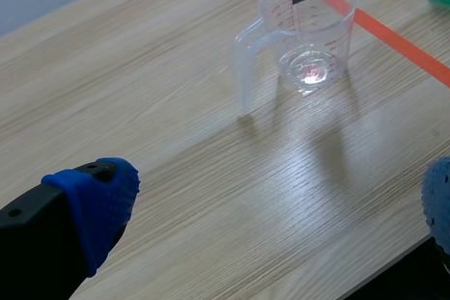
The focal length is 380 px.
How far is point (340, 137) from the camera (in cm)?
35.7
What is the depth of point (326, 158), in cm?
34.7
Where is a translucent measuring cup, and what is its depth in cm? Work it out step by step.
Position in the image: (308, 35)
Endpoints: (233, 49), (350, 38)
Apparent span = √((350 − 233)² + (49 − 38)²) = 118 px
Actual span ≈ 10.9 cm
Depth = focal length × actual span ÷ apparent span = 380 × 10.9 ÷ 118 = 35.1 cm
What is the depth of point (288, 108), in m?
0.39
